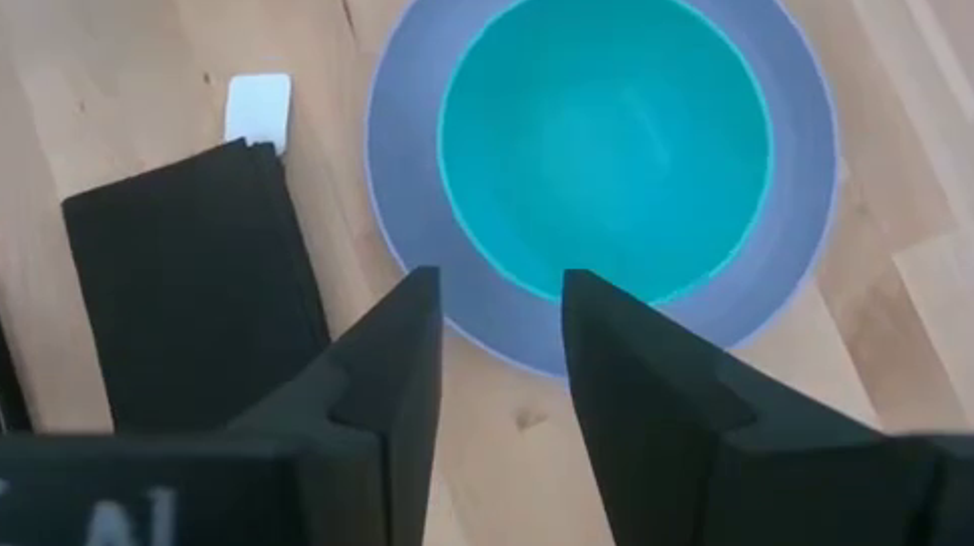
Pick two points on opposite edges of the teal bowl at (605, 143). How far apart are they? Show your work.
Physical size ≈ 15.4 cm
Opposite edges: (438, 138), (771, 145)
Size in pixels = √((771 - 438)² + (145 - 138)²) = 333 px
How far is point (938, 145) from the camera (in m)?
0.385
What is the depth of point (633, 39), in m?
0.329
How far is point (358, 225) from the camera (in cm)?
36.4
